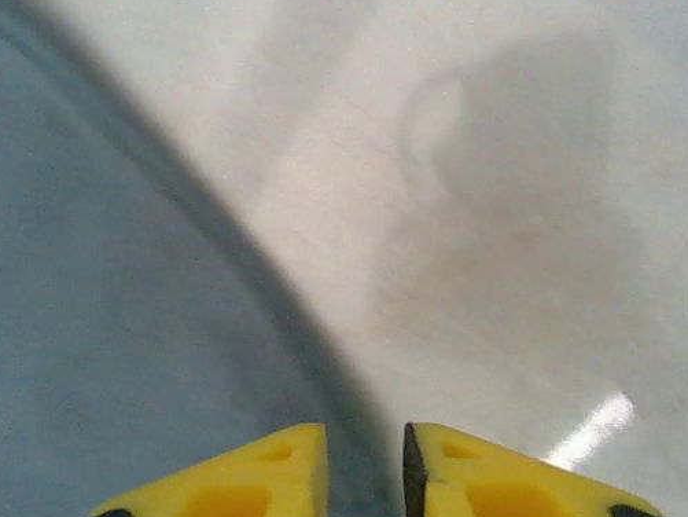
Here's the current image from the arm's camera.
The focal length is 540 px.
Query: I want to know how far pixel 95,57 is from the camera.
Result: Around 4.8 inches.
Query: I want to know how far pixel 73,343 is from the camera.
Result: Around 5.8 inches.
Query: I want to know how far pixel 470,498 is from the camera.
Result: Around 2.8 inches.
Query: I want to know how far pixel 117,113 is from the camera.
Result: Around 4.9 inches.
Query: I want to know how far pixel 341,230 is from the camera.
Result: Around 4.6 inches.
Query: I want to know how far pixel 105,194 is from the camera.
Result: Around 5.2 inches.
